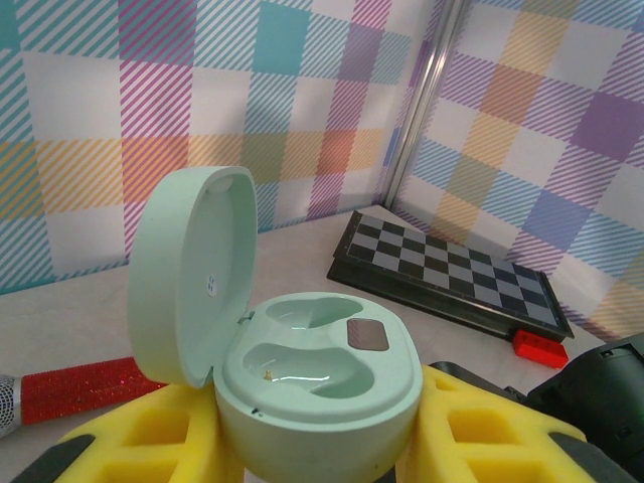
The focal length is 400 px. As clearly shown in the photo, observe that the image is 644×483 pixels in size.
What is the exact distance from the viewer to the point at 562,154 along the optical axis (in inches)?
27.11

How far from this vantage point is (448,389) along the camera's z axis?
75 millimetres

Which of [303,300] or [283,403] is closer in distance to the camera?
[283,403]

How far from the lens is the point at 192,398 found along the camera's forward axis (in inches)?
2.77

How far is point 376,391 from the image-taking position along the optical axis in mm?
65

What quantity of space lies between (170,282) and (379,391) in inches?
1.47

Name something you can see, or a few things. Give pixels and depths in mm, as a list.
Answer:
- mint-green charging case (302, 393): 64 mm

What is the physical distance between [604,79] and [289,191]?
0.55 meters

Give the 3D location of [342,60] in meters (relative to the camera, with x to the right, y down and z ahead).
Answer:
(0.043, -0.301, 0.650)

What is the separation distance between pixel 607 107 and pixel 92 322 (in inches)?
31.75

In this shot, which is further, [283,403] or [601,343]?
[601,343]

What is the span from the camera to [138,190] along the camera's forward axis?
515 mm

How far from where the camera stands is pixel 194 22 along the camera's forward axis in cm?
46.1

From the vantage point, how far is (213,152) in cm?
56.8

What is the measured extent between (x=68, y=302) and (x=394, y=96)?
26.35 inches

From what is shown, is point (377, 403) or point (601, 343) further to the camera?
point (601, 343)

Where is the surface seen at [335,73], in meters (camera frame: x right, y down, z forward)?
(0.032, -0.280, 0.654)

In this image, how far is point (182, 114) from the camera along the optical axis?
506 millimetres
